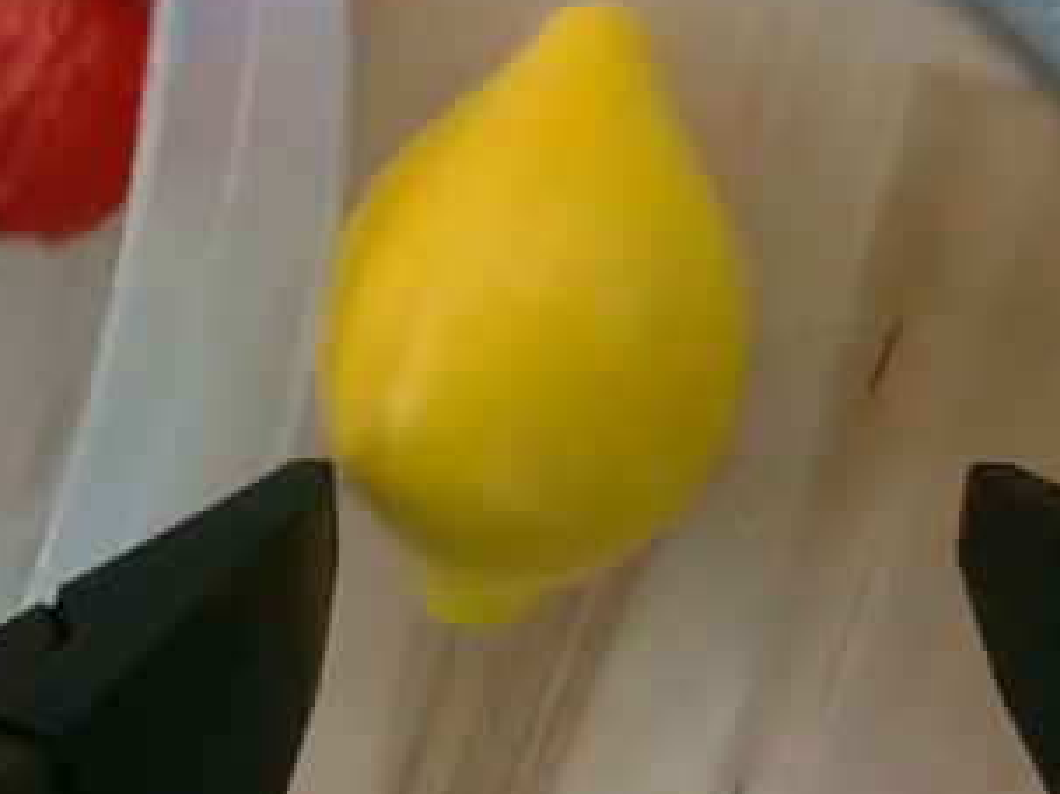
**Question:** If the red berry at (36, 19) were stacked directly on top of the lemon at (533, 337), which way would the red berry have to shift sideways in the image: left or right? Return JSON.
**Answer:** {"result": "right"}

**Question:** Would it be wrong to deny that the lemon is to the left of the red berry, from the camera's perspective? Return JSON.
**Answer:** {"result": "no"}

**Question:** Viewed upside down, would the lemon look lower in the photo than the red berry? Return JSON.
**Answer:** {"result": "no"}

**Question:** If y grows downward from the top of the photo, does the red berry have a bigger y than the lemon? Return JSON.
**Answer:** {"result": "no"}

